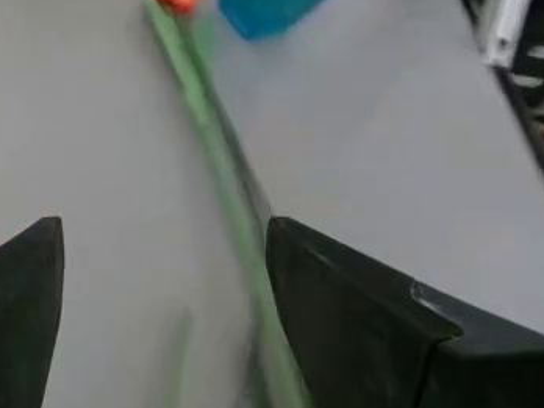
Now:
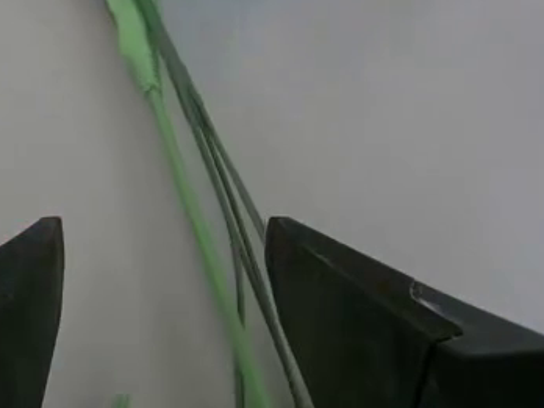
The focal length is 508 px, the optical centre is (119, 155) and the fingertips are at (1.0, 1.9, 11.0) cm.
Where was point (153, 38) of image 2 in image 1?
[208, 93]
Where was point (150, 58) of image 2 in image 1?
[205, 106]
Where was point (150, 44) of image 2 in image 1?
[205, 97]
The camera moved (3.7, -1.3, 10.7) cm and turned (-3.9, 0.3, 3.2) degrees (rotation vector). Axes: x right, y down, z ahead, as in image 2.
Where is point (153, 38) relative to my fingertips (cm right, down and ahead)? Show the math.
Same point in image 1: (208, 93)
Lens distortion: small
Corrected for the turn = (208, 93) rotated by (3.9, -0.3, -3.2) degrees = (202, 53)
Parallax in x = 202 − 153 = 49 px
Pixels from centre = 202 − 119 = 83 px
Depth = (focal length × move right − pixels from centre × move ahead) / parallax = (508 × 3.7 − 83 × 10.7) / 49 = (1879.6 − 888.1) / 49 = 991.5 / 49 = 20.2 cm
Right of the camera = (x − centre x) × depth / focal length = (153 − 119) × 20.2 / 508 = 1.4 cm
Down from the camera = (y − centre y) × depth / focal length = (38 − 155) × 20.2 / 508 = -4.7 cm
Offset = (right, down, depth) − fingertips = (1.4, -4.7, 20.2) − (1.0, 1.9, 11.0) = (0.4, -6.6, 9.2) cm
If I closed now, would that point be between the fingertips? no
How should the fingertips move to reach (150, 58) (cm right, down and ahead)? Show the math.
Same point in image 1: (205, 106)
Lens distortion: small
Corrected for the turn = (205, 106) rotated by (3.9, -0.3, -3.2) degrees = (199, 66)
Parallax in x = 199 − 150 = 49 px
Pixels from centre = 199 − 119 = 80 px
Depth = (focal length × move right − pixels from centre × move ahead) / parallax = (508 × 3.7 − 80 × 10.7) / 49 = (1879.6 − 856) / 49 = 1023.6 / 49 = 20.9 cm
Right of the camera = (x − centre x) × depth / focal length = (150 − 119) × 20.9 / 508 = 1.3 cm
Down from the camera = (y − centre y) × depth / focal length = (58 − 155) × 20.9 / 508 = -4.0 cm
Offset = (right, down, depth) − fingertips = (1.3, -4.0, 20.9) − (1.0, 1.9, 11.0) = (0.3, -5.9, 9.9) cm
If I closed now, would that point be between the fingertips? no
